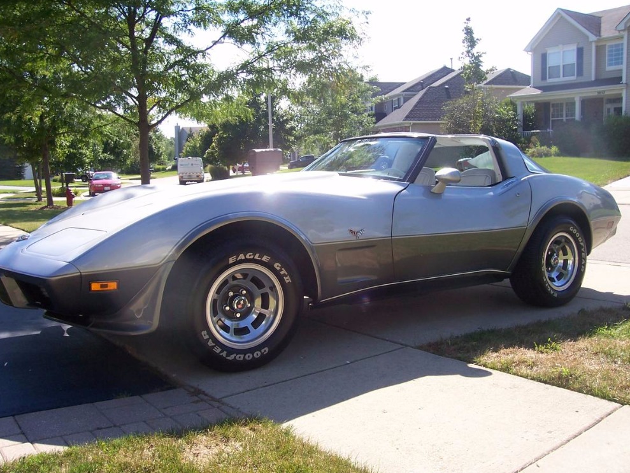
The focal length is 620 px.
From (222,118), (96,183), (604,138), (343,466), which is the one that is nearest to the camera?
(343,466)

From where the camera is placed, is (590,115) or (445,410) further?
(590,115)

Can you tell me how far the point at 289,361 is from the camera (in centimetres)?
422

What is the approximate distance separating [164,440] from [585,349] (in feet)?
9.19

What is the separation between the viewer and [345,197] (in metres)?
4.40

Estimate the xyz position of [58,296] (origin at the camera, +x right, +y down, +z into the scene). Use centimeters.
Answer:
(-144, 33, 350)

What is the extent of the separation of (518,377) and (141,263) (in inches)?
92.3

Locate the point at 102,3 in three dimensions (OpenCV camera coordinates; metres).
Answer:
(-3.49, -3.83, 10.28)

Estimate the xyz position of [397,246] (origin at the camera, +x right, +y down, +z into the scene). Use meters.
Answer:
(0.59, 0.07, 4.48)

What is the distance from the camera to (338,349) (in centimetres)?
444

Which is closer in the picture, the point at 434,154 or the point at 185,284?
the point at 185,284

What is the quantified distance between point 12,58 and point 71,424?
32.8 feet

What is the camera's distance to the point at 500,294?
20.1ft

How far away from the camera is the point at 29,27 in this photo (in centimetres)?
1016

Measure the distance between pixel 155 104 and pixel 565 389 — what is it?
34.2 feet

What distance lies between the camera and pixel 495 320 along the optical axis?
16.9 ft

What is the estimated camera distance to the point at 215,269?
3743mm

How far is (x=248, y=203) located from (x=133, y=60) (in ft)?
25.2

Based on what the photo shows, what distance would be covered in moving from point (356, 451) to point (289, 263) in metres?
1.44

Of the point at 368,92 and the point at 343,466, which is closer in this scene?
the point at 343,466

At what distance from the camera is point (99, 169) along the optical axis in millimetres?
69252

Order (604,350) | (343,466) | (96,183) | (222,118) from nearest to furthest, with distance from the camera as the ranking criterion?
(343,466), (604,350), (222,118), (96,183)

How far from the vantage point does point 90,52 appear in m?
10.2
